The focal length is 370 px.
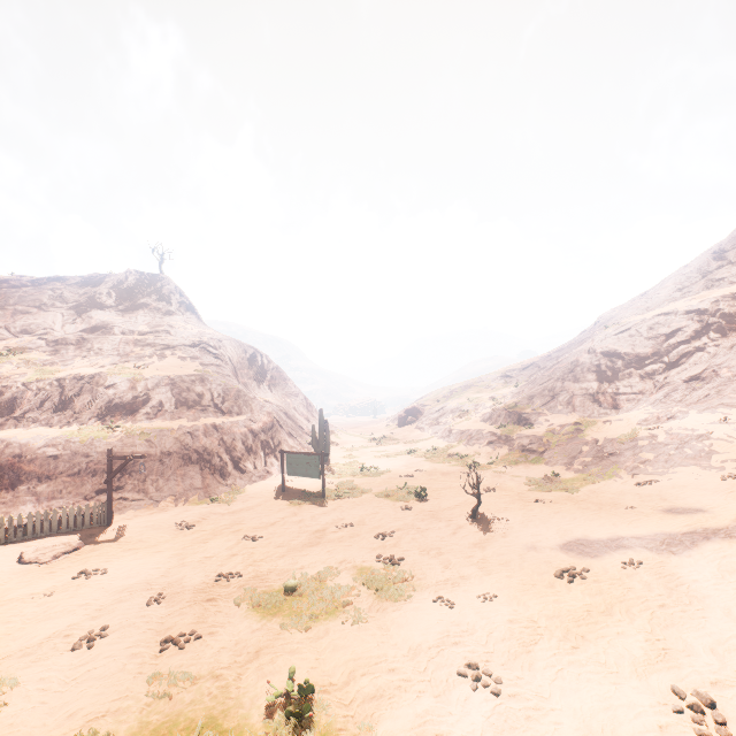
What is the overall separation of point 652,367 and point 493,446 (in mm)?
12187

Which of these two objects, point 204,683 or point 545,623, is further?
point 545,623

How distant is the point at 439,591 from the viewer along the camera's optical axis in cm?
896

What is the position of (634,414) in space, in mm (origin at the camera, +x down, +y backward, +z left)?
(2836, -22406, -16210)

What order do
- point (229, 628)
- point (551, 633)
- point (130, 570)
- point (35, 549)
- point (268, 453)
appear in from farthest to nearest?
1. point (268, 453)
2. point (35, 549)
3. point (130, 570)
4. point (229, 628)
5. point (551, 633)

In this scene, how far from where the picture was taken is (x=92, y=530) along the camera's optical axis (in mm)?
14281

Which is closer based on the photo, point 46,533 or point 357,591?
point 357,591

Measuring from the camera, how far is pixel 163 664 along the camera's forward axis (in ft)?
22.7

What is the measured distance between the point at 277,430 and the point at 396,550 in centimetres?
1623

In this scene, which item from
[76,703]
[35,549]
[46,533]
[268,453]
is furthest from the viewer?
[268,453]

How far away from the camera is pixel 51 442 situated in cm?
1739

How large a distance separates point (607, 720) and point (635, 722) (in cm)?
36

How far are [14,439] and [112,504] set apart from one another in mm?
6943

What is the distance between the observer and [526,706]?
5.59 m

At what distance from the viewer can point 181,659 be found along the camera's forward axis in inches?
277

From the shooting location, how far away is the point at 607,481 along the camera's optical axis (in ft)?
55.6

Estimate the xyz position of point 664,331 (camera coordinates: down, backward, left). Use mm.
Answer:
(-2567, -26078, -20985)

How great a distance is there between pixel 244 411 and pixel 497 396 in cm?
2866

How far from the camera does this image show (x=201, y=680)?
6480 millimetres

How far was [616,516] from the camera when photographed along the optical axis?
491 inches

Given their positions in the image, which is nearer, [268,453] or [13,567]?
[13,567]

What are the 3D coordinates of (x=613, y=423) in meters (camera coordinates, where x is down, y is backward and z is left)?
(3.37, -22.27, -14.86)

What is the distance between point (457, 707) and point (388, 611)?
9.07 ft
